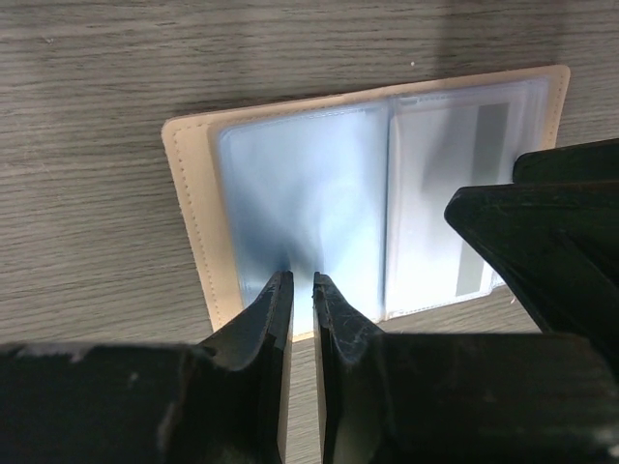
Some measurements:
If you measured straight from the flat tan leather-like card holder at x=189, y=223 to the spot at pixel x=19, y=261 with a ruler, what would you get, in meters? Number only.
0.055

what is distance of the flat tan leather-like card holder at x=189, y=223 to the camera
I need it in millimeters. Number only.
134

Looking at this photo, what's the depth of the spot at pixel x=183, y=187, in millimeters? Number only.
128

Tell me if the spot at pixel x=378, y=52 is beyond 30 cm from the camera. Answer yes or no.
no

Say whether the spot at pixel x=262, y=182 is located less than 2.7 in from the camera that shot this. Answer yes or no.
no

